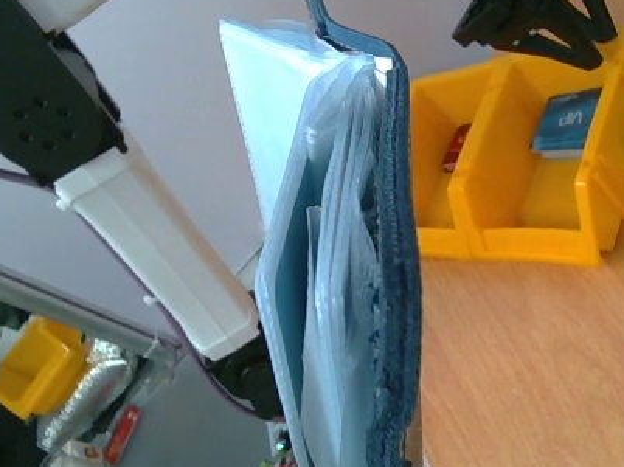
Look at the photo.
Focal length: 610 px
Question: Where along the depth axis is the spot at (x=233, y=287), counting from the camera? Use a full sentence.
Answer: Relative to the camera, the spot at (x=233, y=287) sits at a depth of 50.5 cm.

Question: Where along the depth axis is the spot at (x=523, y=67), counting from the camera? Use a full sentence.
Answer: Relative to the camera, the spot at (x=523, y=67) sits at a depth of 53.3 cm.

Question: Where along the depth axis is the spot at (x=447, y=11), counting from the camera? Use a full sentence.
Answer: Relative to the camera, the spot at (x=447, y=11) sits at a depth of 74.1 cm.

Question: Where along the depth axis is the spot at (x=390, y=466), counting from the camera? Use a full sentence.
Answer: Relative to the camera, the spot at (x=390, y=466) sits at a depth of 7.4 cm.

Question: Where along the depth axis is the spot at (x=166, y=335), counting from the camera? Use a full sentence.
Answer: Relative to the camera, the spot at (x=166, y=335) sits at a depth of 92.2 cm.

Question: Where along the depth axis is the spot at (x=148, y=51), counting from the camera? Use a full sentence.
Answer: Relative to the camera, the spot at (x=148, y=51) sits at a depth of 69.5 cm.

